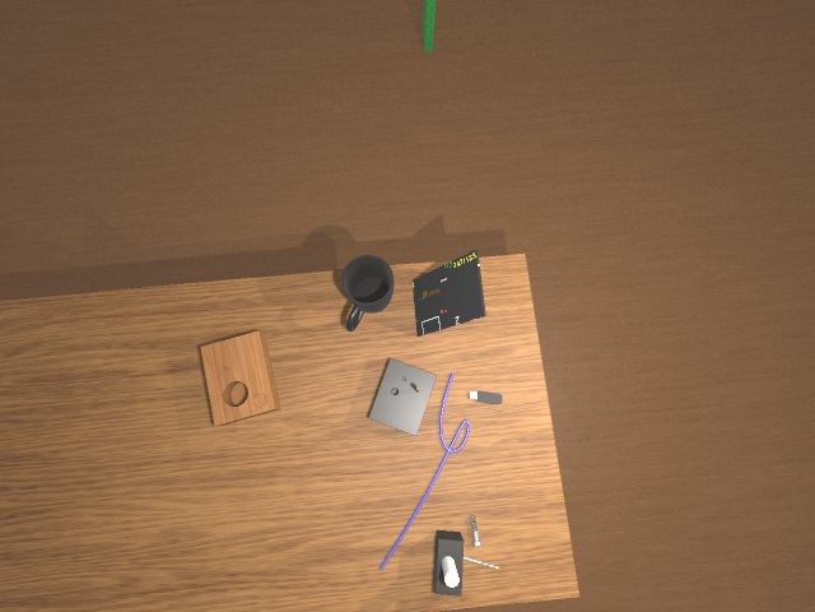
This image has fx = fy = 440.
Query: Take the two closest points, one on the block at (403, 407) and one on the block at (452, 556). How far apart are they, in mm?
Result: Roughly 142 mm
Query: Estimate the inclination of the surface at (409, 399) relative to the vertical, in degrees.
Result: Roughly 90°
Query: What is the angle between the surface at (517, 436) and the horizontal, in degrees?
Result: Roughly 0°
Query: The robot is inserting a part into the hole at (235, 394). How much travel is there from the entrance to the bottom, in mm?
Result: Roughly 31 mm
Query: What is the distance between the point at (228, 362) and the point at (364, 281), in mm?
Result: Roughly 255 mm
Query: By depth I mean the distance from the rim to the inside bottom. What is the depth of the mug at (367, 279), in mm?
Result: Roughly 85 mm
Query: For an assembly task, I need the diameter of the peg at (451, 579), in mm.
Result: Roughly 18 mm
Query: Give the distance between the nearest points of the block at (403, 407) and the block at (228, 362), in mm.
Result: Roughly 145 mm
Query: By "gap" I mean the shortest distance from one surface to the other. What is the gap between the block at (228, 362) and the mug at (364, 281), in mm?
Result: Roughly 139 mm
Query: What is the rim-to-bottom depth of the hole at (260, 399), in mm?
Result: Roughly 4 mm
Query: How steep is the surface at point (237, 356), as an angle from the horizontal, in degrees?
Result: Roughly 0°
